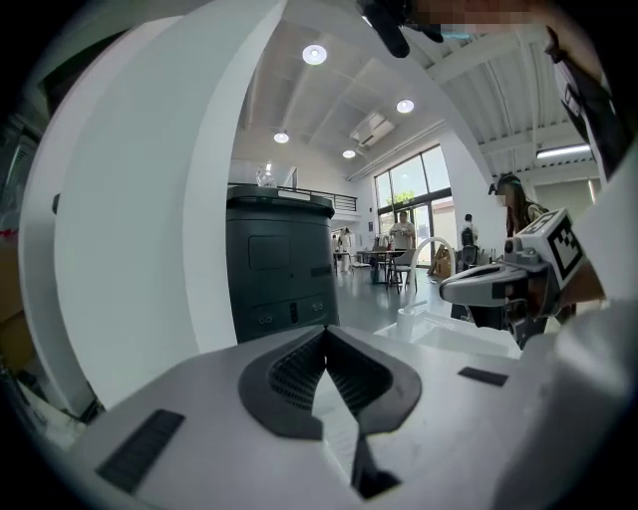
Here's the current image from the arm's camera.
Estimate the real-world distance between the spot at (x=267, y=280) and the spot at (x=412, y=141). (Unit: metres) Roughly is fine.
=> around 5.6 meters
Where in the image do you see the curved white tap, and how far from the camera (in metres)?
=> (x=453, y=263), 0.4 meters
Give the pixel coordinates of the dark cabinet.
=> (x=279, y=269)
